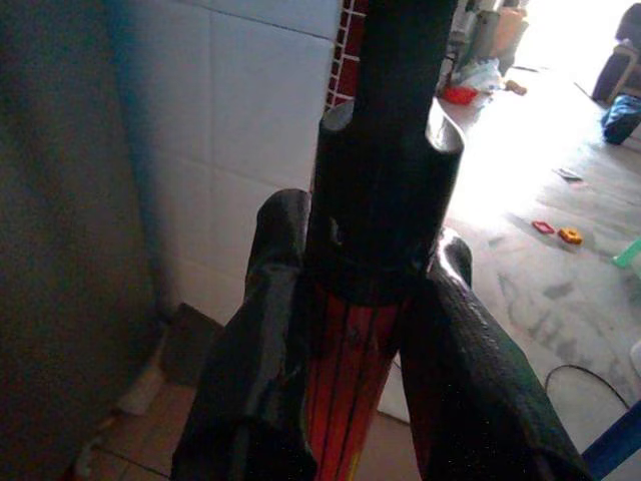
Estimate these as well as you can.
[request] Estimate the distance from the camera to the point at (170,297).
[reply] The point at (170,297) sits about 94.9 centimetres away.
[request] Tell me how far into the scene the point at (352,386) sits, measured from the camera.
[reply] Somewhere near 8.9 centimetres.
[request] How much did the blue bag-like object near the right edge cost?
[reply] The photo can't show what it cost.
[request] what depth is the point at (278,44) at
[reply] Close to 54.3 centimetres.
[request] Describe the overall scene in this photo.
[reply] A black gripper with a red, dark-striped section between its fingers fills the middle of the view. To the left is a wall with pale tiles beside a dark grey surface, and to the right a bright, shiny floor has a few small items scattered on it. Strong light comes in from the top right.
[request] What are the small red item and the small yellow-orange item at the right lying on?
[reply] The floor
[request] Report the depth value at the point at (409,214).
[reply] It's roughly 6.3 centimetres from the lens.
